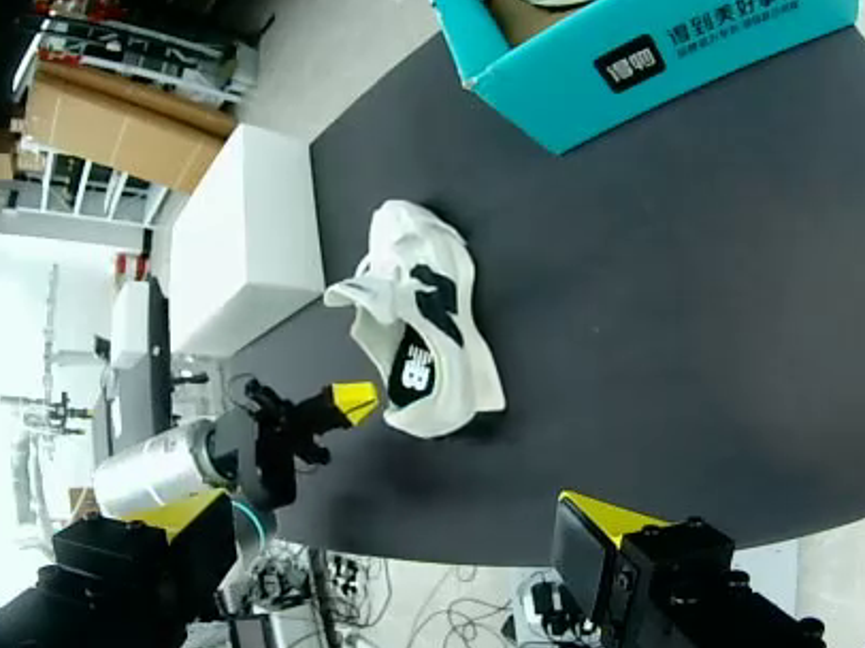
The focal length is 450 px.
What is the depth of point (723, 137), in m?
0.296
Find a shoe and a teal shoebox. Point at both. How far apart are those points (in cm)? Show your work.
Shoe: pixel (416, 320), depth ≈ 43.2 cm
Teal shoebox: pixel (650, 18), depth ≈ 23.3 cm
Difference across the image ≈ 28.1 cm
Depth difference = 43.2 − 23.3 = 19.9 cm
Straight-line distance = √(difference across the image² + depth difference²) = √(28.1² + 19.9²) = 34.4 cm
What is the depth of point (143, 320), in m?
1.642
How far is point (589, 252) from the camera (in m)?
0.400
